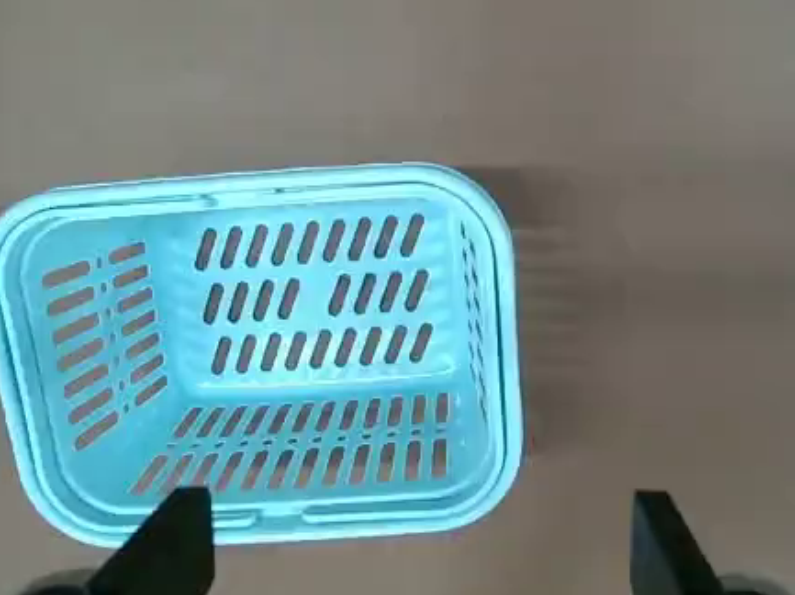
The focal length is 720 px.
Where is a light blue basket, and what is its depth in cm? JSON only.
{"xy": [287, 342], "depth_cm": 61.9}
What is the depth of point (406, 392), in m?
0.61
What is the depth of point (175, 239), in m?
0.60
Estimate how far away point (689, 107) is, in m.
0.58
